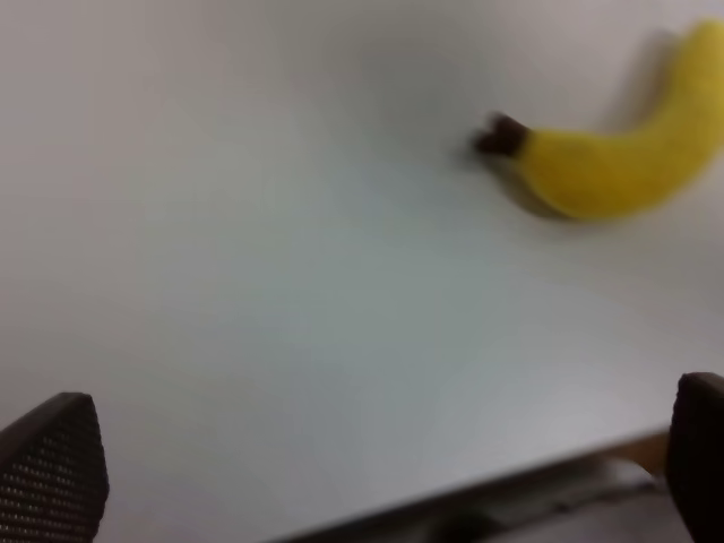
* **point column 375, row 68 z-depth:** 15 in
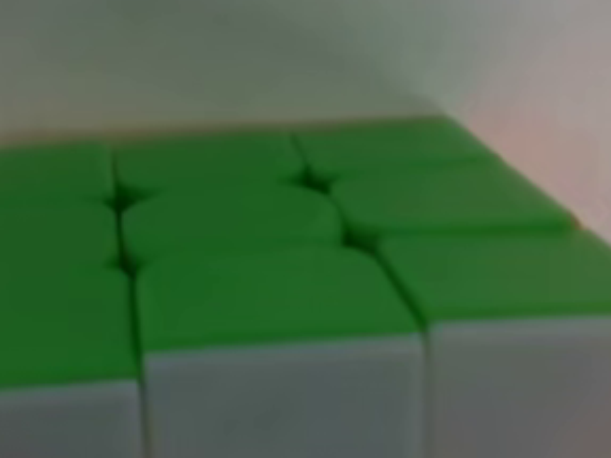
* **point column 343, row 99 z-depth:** 5 in
